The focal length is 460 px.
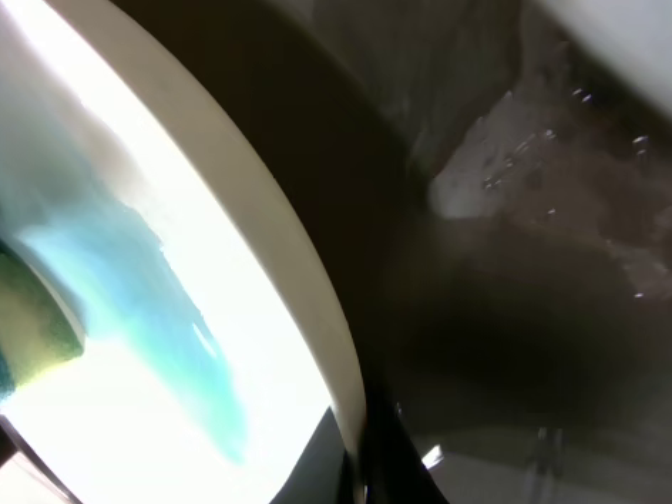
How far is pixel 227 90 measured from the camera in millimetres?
83

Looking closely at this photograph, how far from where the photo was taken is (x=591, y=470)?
0.244 ft

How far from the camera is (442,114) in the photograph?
0.064 m

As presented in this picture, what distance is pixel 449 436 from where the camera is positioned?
8.9 cm

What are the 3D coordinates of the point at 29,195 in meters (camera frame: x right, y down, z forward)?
(-0.088, -0.016, 0.136)

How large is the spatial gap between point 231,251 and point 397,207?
0.138ft

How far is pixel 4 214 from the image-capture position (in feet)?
0.476

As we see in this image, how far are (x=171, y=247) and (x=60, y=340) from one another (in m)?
0.075

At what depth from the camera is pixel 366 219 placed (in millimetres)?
78

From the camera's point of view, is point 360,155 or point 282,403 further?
point 282,403

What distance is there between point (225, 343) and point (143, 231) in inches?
1.32

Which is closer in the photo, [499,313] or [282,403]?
[499,313]

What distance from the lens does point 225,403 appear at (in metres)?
0.127

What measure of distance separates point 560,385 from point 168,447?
0.444 ft

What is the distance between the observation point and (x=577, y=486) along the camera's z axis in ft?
0.253

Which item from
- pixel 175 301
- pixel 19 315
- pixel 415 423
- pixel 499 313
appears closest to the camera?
pixel 499 313

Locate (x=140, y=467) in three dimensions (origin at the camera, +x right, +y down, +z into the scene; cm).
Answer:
(-7.2, 7.9, 17.2)

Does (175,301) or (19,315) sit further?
(19,315)

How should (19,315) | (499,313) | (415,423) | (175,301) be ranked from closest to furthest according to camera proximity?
(499,313) → (415,423) → (175,301) → (19,315)

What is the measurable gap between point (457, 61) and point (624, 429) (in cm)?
6.0

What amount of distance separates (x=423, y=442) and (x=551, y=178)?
0.060 meters

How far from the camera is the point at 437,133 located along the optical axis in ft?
0.214

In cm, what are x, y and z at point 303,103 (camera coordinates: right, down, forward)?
(-0.5, -2.4, 7.5)
